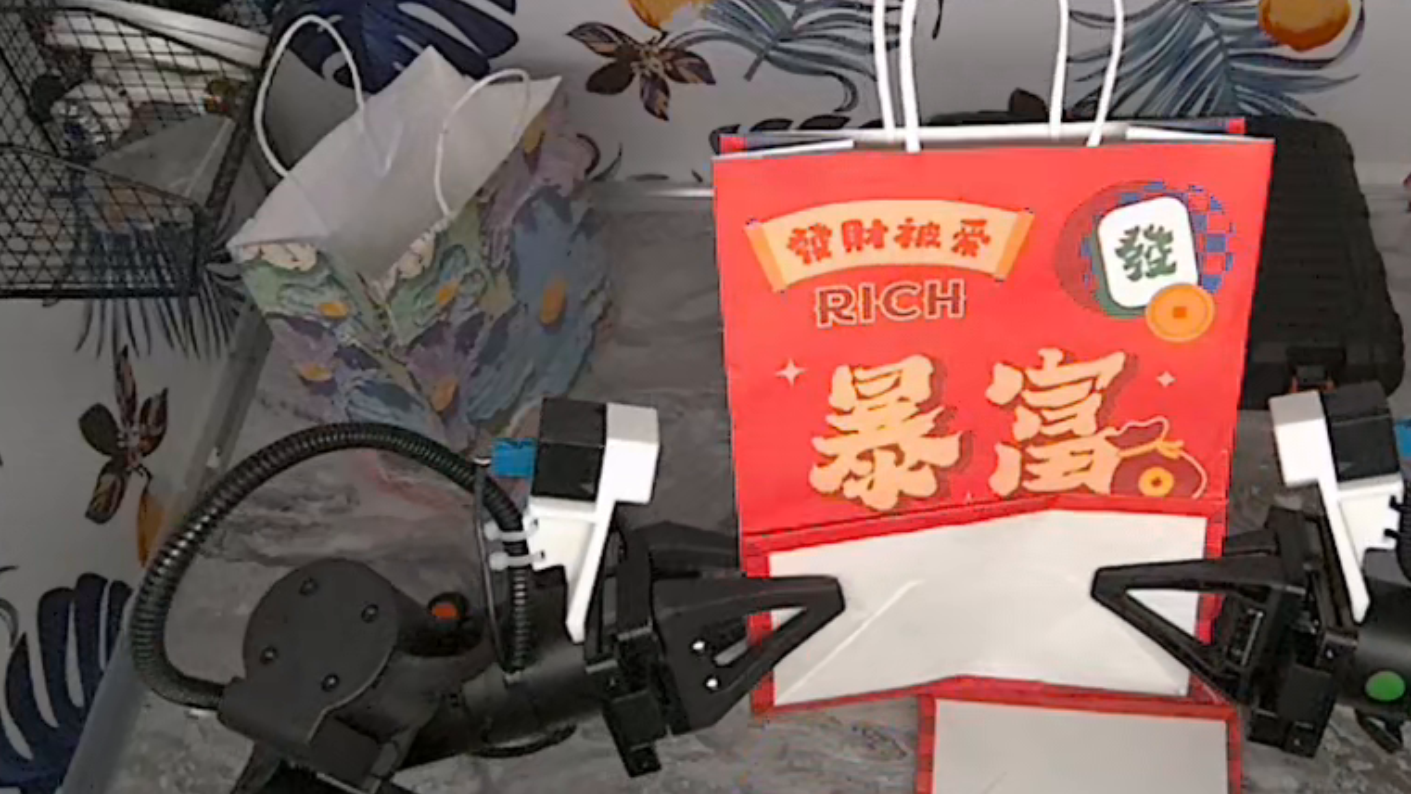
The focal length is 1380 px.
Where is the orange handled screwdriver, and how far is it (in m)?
(490, 789), 0.906 m
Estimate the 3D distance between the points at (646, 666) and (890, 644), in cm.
11.7
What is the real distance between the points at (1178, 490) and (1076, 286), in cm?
11.2
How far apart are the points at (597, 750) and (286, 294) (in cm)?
35.8
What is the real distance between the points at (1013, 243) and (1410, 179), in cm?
87.6
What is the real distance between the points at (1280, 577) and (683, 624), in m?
0.246
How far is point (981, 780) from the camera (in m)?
0.892
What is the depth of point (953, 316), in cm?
54.7
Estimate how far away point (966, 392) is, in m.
0.568
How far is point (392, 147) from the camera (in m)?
0.960
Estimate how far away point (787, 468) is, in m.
0.566
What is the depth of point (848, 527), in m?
0.576
